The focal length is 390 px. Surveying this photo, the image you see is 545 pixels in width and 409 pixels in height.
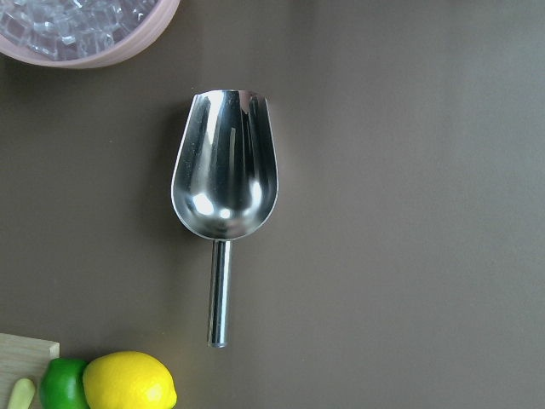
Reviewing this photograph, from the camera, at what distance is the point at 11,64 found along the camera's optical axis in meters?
0.402

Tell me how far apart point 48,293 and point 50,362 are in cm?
6.9

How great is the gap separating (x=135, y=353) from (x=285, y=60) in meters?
0.326

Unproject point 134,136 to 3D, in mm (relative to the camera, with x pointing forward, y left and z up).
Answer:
(399, 141, 67)

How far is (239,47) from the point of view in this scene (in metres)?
0.387

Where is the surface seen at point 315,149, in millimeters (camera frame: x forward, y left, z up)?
(389, -41, 53)

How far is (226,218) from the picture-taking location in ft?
1.223

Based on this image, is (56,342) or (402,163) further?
(56,342)

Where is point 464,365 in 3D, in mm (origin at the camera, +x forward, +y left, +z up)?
(394, -191, -163)

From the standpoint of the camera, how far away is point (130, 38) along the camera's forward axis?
0.295 metres

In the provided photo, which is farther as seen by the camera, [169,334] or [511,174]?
[169,334]

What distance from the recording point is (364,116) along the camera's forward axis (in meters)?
0.384

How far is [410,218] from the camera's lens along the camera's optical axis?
0.388m

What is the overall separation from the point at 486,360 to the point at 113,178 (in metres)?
0.418

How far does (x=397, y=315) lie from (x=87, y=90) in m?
0.386

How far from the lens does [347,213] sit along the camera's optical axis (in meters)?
0.391

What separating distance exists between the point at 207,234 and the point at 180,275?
0.079 metres

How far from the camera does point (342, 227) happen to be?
39.3cm

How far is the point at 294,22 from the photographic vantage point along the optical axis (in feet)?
1.255

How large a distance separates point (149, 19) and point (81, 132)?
16.4 centimetres

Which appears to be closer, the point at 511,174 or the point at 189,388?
the point at 511,174
